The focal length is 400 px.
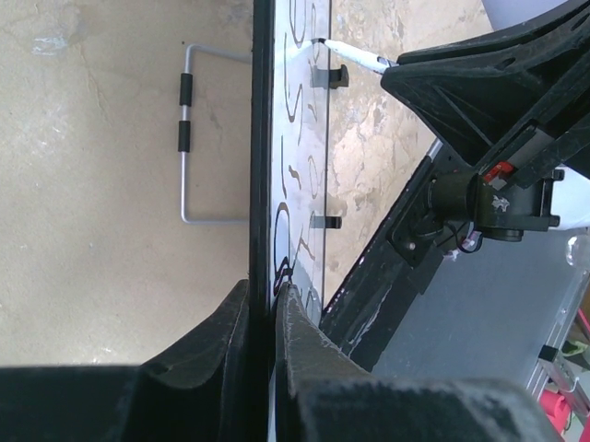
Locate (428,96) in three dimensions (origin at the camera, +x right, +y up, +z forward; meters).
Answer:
(0.078, 0.073, 0.233)

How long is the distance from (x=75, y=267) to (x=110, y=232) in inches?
1.44

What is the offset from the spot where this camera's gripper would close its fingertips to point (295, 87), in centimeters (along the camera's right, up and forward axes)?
(1.1, 7.5, 0.0)

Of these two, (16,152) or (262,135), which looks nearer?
(262,135)

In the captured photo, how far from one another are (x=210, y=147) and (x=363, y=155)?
19.2 centimetres

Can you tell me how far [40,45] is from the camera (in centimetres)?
27.6

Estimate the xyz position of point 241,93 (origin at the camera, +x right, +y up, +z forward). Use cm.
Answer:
(-5.0, 11.9, 36.9)

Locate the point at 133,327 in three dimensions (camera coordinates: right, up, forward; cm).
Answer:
(-13.7, -9.0, 32.9)

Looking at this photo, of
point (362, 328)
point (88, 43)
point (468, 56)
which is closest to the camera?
point (468, 56)

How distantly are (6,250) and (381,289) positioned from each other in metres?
0.387

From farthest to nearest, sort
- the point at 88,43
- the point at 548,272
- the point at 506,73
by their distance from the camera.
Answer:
the point at 548,272 → the point at 88,43 → the point at 506,73

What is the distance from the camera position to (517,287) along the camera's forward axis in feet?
2.277

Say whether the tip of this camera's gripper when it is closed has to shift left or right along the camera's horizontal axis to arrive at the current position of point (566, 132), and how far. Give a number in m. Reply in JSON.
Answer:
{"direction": "right", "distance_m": 0.130}

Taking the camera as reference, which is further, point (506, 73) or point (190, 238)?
point (190, 238)

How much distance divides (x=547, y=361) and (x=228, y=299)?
2.790 ft

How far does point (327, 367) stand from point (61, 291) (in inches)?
11.41

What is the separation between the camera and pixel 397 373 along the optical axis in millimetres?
526

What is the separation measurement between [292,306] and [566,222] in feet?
1.309

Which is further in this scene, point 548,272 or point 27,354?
point 548,272

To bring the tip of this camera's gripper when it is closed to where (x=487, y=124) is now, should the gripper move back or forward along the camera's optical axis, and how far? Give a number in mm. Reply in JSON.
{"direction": "forward", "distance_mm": 70}

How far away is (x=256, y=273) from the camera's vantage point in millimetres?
111

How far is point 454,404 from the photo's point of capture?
0.032 m

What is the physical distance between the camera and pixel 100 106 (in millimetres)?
301

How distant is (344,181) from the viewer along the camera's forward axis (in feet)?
1.483

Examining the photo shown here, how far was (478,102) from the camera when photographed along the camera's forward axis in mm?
214

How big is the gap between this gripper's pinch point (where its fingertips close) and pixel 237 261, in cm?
23.8

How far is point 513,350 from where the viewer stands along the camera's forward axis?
0.702 m
